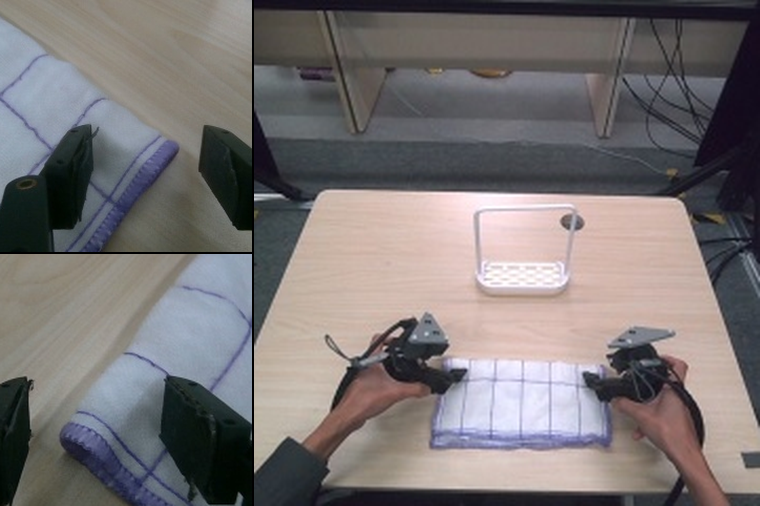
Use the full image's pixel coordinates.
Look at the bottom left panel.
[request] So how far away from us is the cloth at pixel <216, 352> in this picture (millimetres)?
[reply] 132
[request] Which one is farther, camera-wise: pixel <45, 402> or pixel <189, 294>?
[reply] pixel <189, 294>
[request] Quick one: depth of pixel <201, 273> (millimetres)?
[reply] 152
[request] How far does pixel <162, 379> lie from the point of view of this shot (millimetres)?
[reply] 105
